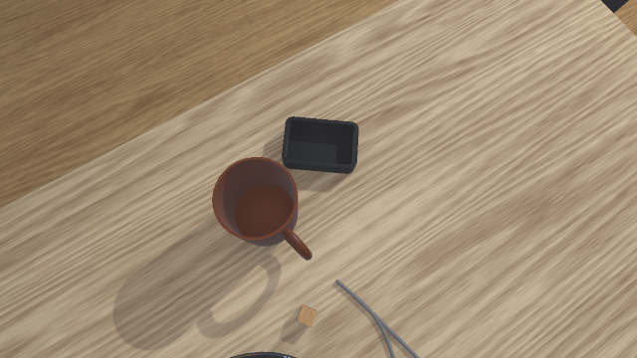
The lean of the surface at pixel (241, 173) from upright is 1 deg.
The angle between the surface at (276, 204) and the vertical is 90 deg.
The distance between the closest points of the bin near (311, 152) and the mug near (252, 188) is 2.5 centimeters.
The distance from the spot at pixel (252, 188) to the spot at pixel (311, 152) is 9.0 centimeters.
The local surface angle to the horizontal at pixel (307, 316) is 0 deg.
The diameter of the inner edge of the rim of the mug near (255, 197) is 8.0 centimeters.
